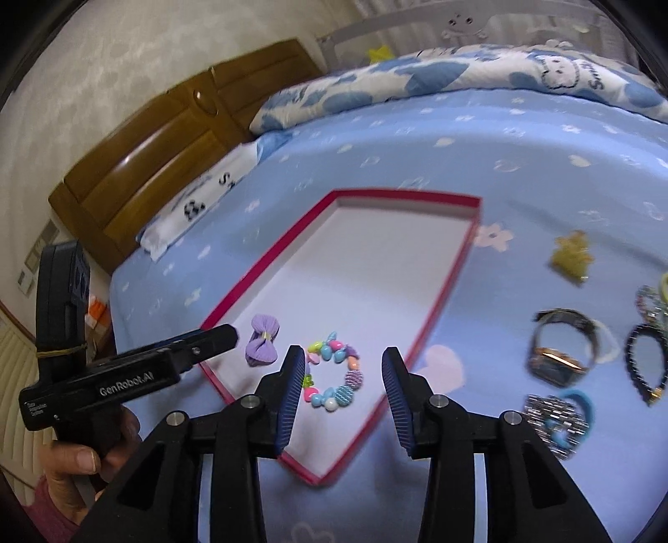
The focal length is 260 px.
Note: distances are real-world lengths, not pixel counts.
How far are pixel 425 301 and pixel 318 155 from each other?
53.5cm

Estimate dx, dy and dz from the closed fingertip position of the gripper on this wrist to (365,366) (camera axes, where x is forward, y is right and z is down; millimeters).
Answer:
(61, 19, 25)

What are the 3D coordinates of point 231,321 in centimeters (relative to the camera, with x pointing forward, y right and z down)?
(28.6, -12.8, 4.2)

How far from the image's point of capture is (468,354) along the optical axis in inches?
6.44

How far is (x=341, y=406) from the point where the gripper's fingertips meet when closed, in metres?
0.069

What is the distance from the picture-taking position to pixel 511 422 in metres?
0.061

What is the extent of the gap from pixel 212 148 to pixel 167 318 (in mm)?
1031

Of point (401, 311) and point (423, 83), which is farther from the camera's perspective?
point (423, 83)

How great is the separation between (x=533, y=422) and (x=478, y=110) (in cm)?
65.3

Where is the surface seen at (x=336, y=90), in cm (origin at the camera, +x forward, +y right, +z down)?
(85.3, -0.7, -82.2)

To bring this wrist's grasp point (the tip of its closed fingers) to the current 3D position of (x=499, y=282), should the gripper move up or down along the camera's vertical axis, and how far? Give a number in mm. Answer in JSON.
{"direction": "up", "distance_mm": 39}

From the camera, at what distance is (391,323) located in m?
0.209

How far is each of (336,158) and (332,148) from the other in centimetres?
9.5

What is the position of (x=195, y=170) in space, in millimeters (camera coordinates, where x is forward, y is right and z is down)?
(996, -679, -550)

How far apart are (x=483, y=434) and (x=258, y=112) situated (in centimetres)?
148.7

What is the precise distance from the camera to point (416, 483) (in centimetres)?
11.8

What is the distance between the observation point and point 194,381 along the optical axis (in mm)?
245

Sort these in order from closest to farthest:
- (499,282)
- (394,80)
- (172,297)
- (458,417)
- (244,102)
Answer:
(458,417) < (499,282) < (172,297) < (394,80) < (244,102)

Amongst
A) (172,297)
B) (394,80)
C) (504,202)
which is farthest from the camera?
(394,80)

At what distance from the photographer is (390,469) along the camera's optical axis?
0.131 meters

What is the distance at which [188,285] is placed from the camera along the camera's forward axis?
41.9 cm

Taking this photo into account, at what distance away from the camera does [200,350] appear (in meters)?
0.150

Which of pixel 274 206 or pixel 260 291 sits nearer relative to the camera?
pixel 260 291

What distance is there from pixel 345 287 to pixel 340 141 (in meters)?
0.523

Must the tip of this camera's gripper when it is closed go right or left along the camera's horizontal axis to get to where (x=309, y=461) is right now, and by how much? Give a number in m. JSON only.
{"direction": "left", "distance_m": 0.022}

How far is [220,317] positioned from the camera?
0.276 m

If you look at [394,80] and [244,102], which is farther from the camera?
[244,102]
